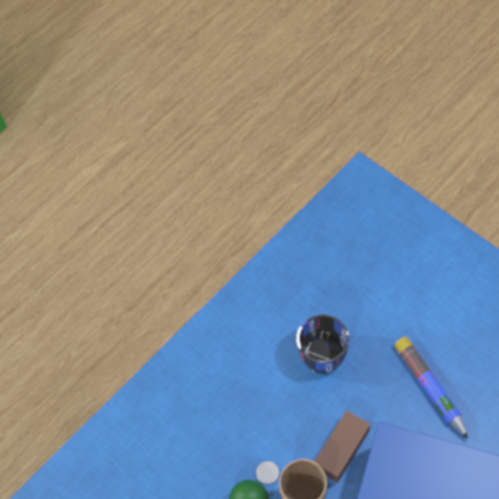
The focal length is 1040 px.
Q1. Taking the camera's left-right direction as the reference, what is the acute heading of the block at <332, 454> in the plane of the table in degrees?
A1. 56°.

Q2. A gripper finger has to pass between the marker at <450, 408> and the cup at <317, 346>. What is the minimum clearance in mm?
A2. 52 millimetres.

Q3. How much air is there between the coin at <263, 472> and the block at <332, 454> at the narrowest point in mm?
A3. 35 millimetres.

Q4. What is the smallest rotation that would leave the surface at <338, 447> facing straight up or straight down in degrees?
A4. 0°.

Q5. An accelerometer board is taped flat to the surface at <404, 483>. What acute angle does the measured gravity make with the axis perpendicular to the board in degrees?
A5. 0°.

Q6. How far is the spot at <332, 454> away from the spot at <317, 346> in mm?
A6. 124 millimetres.

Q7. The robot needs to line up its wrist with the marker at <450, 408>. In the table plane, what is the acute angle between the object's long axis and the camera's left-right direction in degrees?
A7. 61°.

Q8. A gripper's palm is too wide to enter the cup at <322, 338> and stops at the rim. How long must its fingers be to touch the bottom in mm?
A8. 44 millimetres.

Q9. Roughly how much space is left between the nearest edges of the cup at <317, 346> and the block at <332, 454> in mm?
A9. 46 millimetres.

